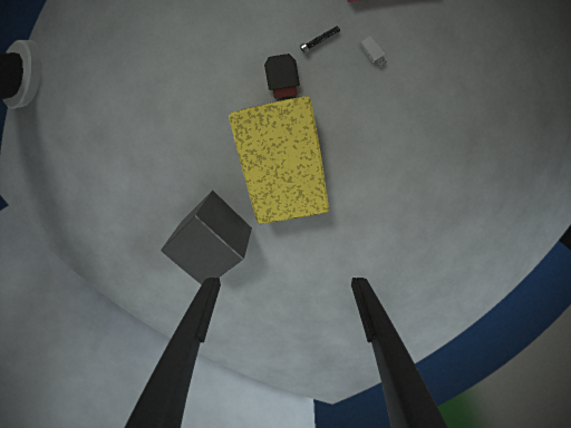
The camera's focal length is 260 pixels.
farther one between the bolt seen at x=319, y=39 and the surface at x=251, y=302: the surface at x=251, y=302
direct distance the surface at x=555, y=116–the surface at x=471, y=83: 17.2 cm
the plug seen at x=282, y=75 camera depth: 18.5 cm
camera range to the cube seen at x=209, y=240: 20.3 cm
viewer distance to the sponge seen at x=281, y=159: 18.9 cm
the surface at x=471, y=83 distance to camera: 18.5 cm
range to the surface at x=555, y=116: 18.4 cm
